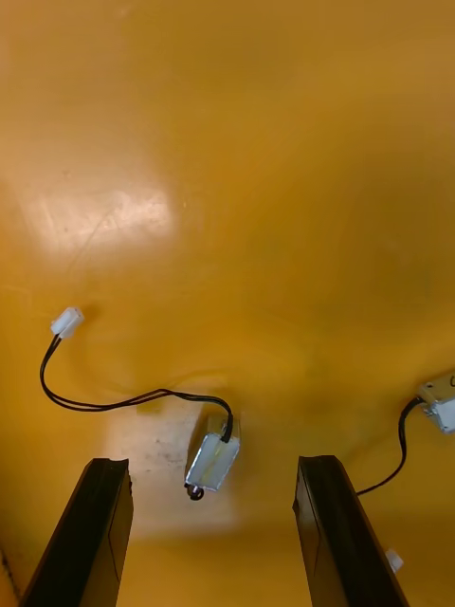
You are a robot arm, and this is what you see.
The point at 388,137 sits 94 mm from the camera.
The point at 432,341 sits 107 mm from the camera.
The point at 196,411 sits 117 mm from the camera.
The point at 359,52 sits 90 mm from the camera.
